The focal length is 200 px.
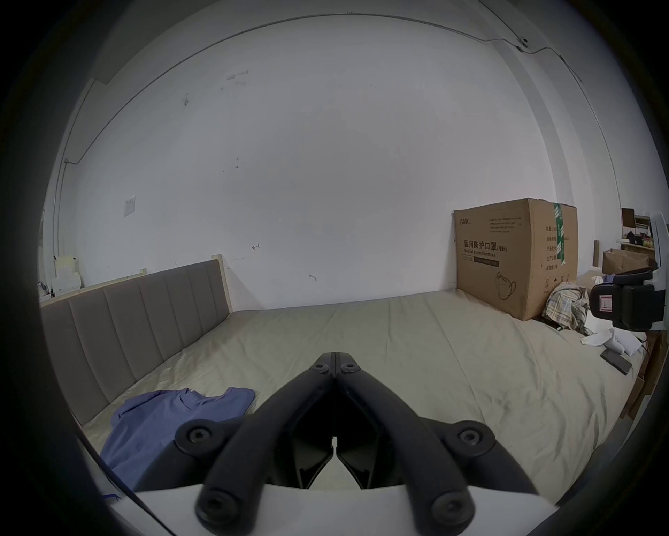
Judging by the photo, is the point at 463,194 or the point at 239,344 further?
the point at 463,194

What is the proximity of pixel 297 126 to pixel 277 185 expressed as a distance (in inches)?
16.19

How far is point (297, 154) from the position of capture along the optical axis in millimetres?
1043

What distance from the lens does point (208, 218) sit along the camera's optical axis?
1.12 metres

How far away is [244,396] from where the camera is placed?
0.40 m

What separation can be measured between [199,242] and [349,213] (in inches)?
40.14

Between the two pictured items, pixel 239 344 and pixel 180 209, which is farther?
pixel 180 209

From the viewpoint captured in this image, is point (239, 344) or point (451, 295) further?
point (451, 295)

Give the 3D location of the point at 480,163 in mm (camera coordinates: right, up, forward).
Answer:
(979, 711, 970)

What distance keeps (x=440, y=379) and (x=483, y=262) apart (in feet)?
2.38

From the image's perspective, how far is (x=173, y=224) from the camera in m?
1.14

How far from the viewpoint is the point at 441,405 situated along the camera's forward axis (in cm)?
32.5

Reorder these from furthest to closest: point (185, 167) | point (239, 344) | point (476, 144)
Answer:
point (185, 167)
point (476, 144)
point (239, 344)

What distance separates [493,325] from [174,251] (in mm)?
1939

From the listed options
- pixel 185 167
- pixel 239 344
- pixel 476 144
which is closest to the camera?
pixel 239 344

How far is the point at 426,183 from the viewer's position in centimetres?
103.7

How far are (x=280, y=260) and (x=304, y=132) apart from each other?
2.656 feet

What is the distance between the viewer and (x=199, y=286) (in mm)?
877

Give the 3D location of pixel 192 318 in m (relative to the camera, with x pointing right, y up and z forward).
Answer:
(-0.692, -0.241, 0.779)

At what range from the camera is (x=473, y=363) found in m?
0.43

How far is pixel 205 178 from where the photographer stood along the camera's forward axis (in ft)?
3.54

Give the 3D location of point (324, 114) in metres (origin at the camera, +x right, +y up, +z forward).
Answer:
(-0.063, 0.959, 0.988)

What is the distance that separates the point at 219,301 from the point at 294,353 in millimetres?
691
